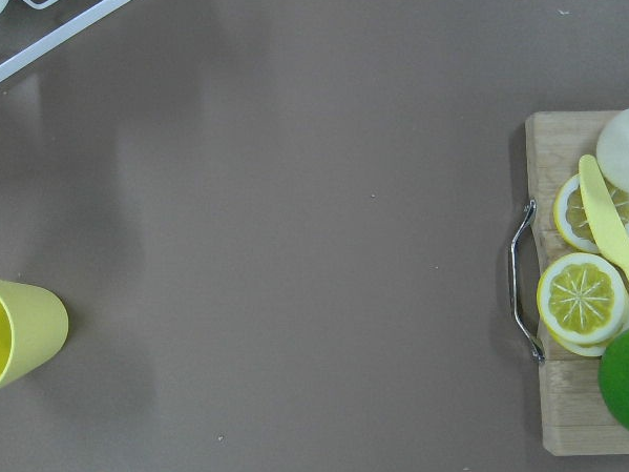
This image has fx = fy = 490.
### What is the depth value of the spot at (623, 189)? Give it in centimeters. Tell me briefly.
The spot at (623, 189) sits 32.5 cm from the camera.

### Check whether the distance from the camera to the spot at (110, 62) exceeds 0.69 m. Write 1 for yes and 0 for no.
0

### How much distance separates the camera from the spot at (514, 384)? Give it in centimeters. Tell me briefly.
The distance from the camera to the spot at (514, 384) is 34.4 cm.

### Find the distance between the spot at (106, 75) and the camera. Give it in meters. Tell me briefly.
The spot at (106, 75) has a depth from the camera of 0.366 m.

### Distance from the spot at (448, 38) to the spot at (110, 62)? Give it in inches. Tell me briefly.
Measured point to point, the spot at (110, 62) and the spot at (448, 38) are 10.0 in apart.

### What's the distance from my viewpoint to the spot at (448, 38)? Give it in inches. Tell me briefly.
From where the picture was taken, the spot at (448, 38) is about 14.4 in away.

